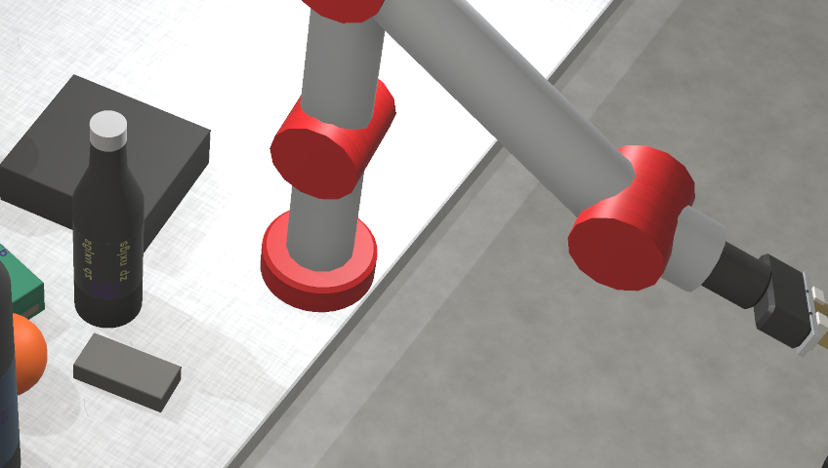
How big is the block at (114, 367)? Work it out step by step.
Physical size ≈ 8.7 cm
Opposite edges: (80, 354), (173, 390)
Size in the image = sqrt((173 - 80)^2 + (390 - 354)^2) = 100 px
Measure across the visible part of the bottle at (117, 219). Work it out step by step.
Physical size ≈ 5.9 cm
Opposite edges: (72, 219), (144, 219)
Size in the image = 144 - 72 = 72 px
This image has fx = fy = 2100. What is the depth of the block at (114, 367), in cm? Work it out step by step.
Depth = focal length * physical size / size in the image = 2100 * 8.7 / 100 = 182.7 cm
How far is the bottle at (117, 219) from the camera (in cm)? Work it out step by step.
Depth = focal length * physical size / size in the image = 2100 * 5.9 / 72 = 172.1 cm
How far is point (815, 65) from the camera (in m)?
3.532
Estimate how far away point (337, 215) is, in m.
1.818
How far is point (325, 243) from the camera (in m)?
1.844
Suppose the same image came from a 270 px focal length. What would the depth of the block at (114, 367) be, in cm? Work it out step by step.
Depth = focal length * physical size / size in the image = 270 * 8.7 / 100 = 23.5 cm
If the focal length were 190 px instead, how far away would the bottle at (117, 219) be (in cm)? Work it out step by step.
Depth = focal length * physical size / size in the image = 190 * 5.9 / 72 = 15.6 cm
